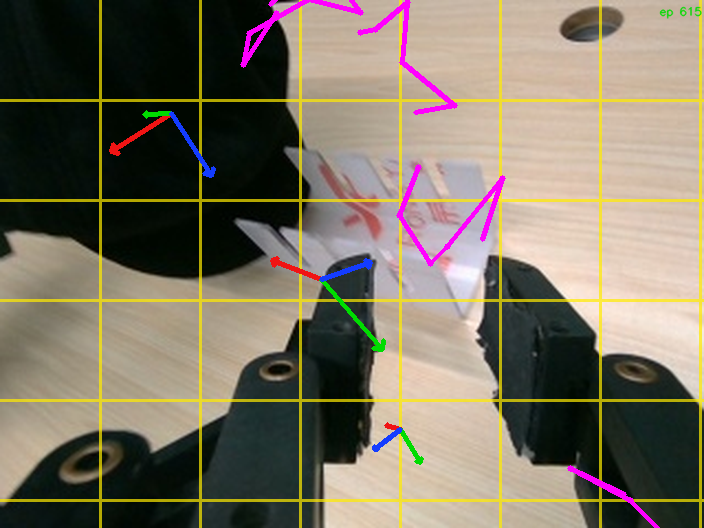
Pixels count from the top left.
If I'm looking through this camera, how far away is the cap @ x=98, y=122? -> Depth: 22.3 cm.
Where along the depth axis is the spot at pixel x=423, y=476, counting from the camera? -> Around 25.1 cm.
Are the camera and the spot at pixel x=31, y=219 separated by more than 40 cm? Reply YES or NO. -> NO
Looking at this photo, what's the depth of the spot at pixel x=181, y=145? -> Somewhere near 25.1 cm.
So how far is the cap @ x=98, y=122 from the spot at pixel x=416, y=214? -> It's about 19.5 cm.
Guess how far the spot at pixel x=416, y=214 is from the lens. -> Around 33.1 cm.
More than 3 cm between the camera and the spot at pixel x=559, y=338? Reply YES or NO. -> YES
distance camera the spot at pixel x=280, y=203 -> 35.3 cm.
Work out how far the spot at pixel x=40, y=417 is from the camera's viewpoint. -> Its depth is about 39.0 cm.
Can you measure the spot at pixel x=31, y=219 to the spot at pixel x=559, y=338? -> The distance is about 25.1 cm.
